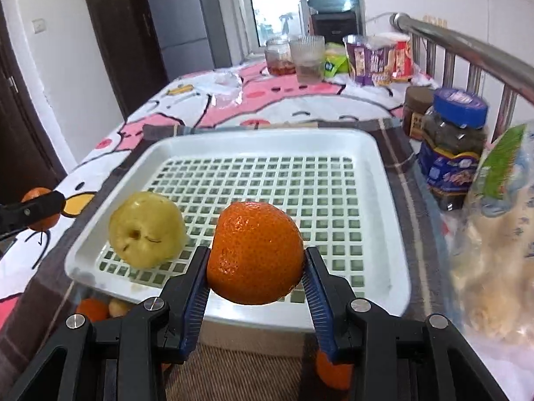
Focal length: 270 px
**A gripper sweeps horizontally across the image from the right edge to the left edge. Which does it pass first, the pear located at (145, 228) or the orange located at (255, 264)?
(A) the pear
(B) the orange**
B

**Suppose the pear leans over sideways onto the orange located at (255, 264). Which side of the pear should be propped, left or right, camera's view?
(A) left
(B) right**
B

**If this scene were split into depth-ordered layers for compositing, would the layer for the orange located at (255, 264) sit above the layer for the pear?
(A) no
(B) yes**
B

